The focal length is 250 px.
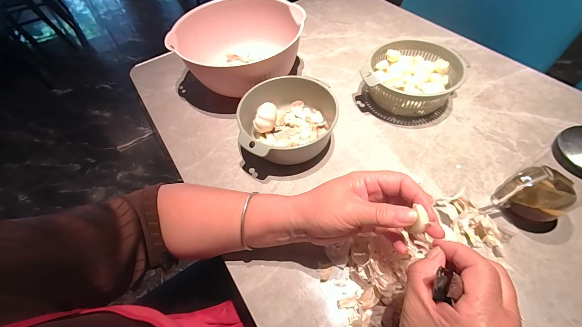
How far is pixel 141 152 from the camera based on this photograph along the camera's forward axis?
1.430 meters

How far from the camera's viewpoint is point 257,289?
1.087ft

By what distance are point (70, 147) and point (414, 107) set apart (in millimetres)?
1752

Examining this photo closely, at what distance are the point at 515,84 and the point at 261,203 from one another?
55.5cm

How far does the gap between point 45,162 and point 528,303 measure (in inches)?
76.94

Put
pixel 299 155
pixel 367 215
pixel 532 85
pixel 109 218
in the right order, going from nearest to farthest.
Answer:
pixel 367 215
pixel 109 218
pixel 299 155
pixel 532 85

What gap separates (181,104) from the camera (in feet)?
1.778

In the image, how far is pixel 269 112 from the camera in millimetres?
452

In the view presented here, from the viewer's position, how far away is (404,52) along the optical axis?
51.3 centimetres

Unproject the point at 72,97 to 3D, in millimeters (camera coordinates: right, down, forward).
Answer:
(-1428, -431, 1663)

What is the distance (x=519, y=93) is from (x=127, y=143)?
1674 mm

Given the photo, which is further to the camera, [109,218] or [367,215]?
[109,218]

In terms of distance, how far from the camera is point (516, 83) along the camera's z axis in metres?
0.500

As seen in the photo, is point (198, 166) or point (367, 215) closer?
point (367, 215)

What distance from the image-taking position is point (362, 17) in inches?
26.87

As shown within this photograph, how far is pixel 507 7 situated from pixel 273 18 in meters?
0.563

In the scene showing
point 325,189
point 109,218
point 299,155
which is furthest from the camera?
point 299,155

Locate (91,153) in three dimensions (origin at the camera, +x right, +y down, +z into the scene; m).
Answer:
(-1.096, -0.054, 1.397)

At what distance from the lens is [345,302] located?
31.3 centimetres

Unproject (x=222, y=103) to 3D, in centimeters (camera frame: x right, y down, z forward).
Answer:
(-14.2, -12.4, 52.5)

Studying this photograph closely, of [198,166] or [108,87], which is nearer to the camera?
[198,166]

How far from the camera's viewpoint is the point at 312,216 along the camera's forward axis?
0.260 meters

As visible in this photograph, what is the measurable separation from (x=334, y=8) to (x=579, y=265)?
73.7cm
